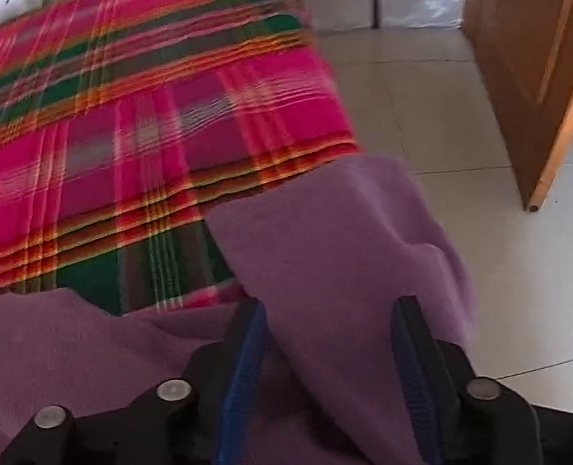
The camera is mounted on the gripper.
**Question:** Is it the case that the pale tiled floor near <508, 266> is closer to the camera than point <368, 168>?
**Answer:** no

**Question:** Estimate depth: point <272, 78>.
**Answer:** 26 centimeters

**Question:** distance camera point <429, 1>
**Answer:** 152 centimeters

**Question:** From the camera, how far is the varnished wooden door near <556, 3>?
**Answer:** 71 centimeters

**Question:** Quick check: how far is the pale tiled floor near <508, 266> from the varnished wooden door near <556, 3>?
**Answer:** 64 centimeters

